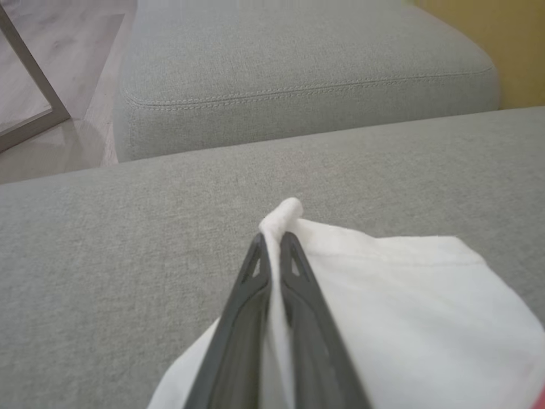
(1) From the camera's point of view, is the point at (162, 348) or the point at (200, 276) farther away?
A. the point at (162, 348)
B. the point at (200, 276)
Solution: B
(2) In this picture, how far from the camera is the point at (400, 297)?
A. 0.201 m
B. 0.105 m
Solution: B
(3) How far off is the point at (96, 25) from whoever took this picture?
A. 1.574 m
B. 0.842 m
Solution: A
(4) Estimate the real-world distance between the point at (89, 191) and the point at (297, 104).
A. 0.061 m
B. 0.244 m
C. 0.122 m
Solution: B
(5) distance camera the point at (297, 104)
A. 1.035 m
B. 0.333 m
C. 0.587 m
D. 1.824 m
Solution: B
